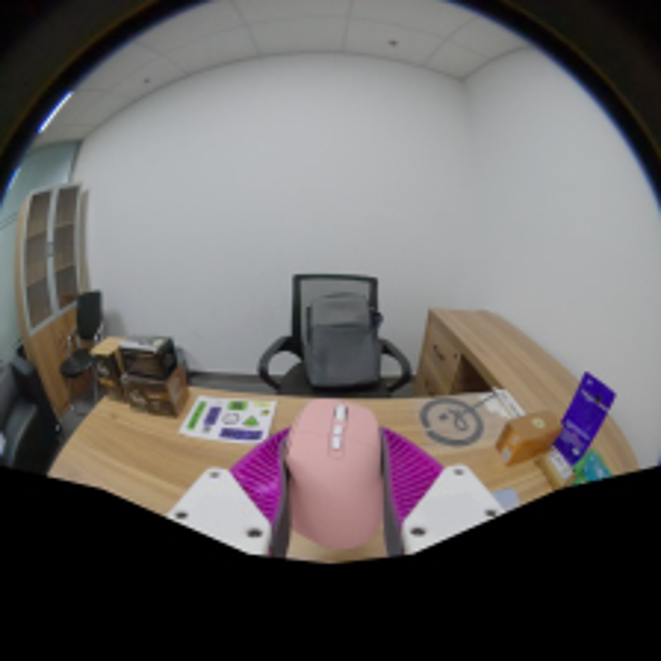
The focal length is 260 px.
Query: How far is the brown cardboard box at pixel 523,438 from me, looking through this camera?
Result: 34.4 cm
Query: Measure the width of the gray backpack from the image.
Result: 31.2 cm
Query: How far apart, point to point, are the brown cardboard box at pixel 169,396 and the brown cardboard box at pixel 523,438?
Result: 71.8 cm
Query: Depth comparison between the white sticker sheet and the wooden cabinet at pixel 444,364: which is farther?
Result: the wooden cabinet
